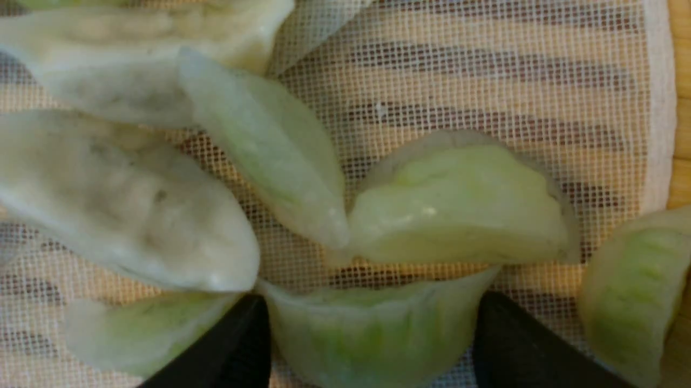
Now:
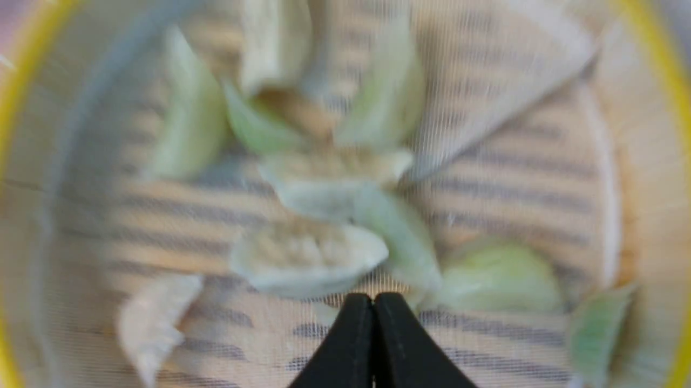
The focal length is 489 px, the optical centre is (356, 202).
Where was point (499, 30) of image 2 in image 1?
out of view
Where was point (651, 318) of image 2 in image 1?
out of view
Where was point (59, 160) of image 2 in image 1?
out of view
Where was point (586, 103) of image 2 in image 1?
out of view
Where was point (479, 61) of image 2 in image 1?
out of view
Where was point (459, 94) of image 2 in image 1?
out of view
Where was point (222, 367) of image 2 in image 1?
out of view
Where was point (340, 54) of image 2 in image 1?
out of view
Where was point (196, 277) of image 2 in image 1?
out of view
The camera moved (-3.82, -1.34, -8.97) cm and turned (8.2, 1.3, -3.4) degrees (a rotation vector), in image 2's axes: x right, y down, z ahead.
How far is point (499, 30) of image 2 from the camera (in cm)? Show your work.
Same point in image 1: out of view, so can't triangulate
Estimated depth ≈ 20.8 cm
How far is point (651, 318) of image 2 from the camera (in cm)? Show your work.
Same point in image 1: out of view, so can't triangulate
Estimated depth ≈ 18.2 cm
